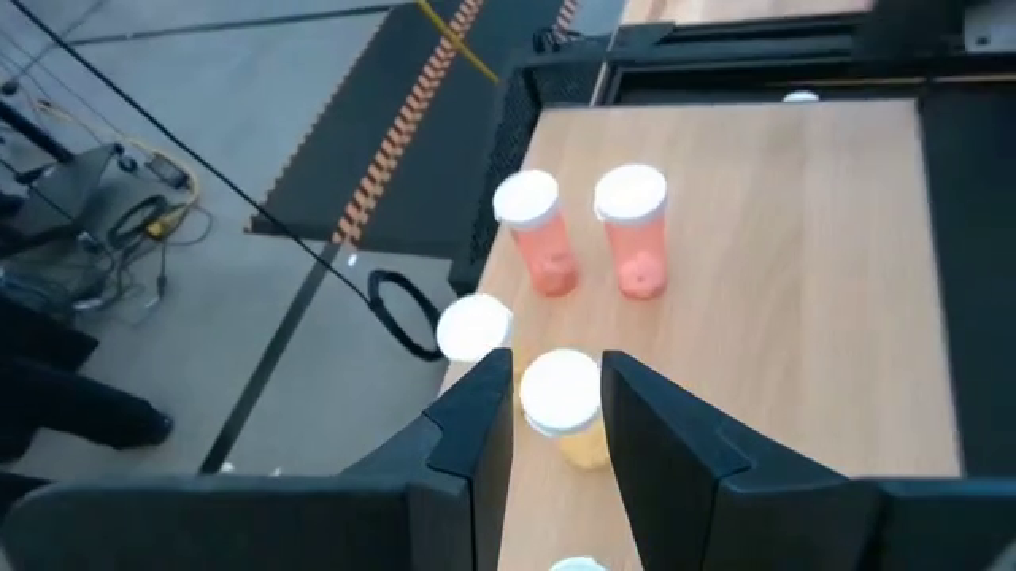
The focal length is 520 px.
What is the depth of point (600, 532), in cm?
18.7
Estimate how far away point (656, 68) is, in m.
0.507
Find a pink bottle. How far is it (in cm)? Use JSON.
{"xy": [527, 208], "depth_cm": 20.3}
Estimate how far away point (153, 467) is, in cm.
149.4
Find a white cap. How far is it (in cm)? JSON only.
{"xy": [559, 390], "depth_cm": 15.9}
